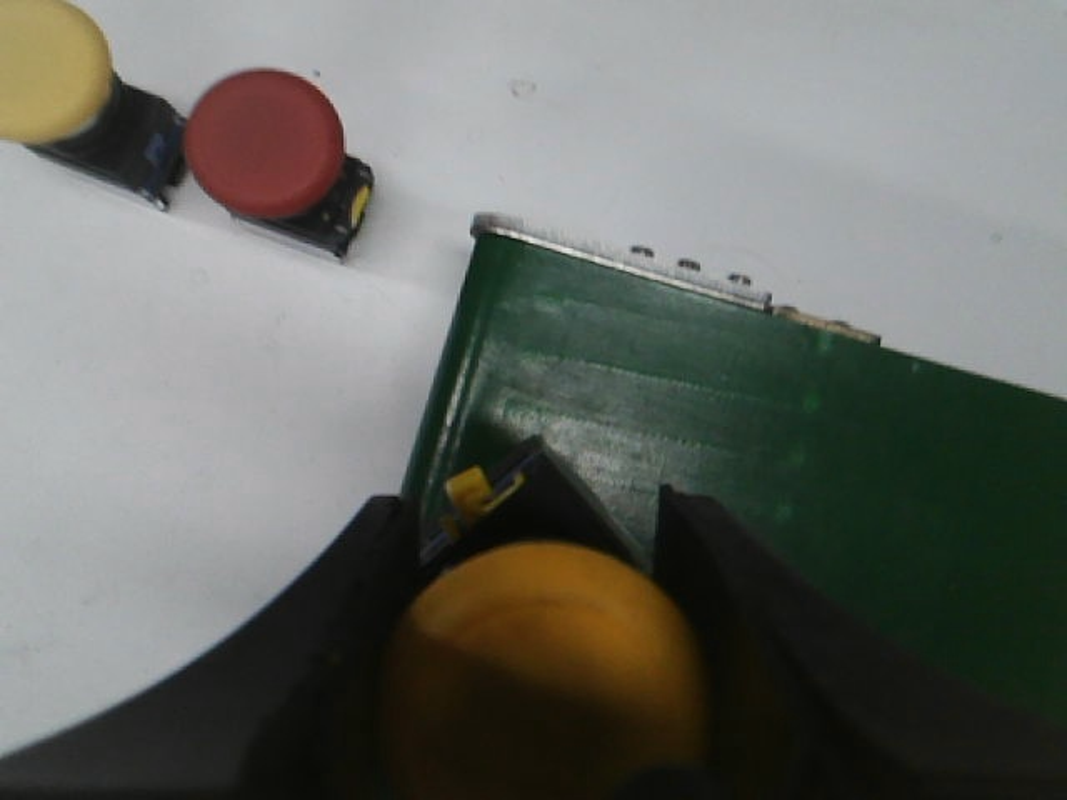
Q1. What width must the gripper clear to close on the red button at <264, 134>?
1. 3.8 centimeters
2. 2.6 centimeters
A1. 1.

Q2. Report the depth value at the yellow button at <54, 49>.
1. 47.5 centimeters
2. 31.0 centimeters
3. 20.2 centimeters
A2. 3.

